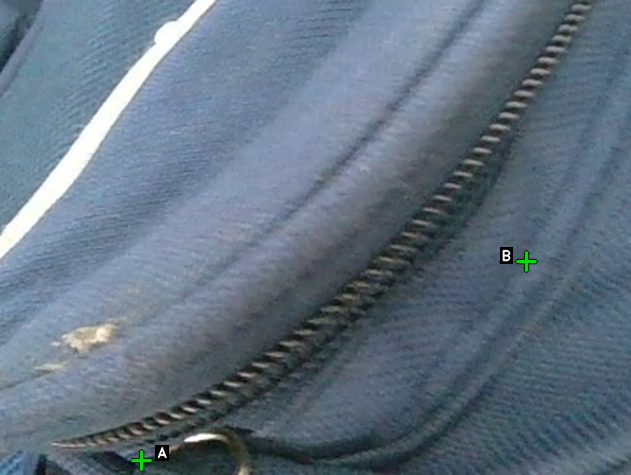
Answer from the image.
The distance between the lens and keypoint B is 7.5 cm.
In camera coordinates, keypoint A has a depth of 7.6 cm.
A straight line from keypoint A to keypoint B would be 4.8 cm long.
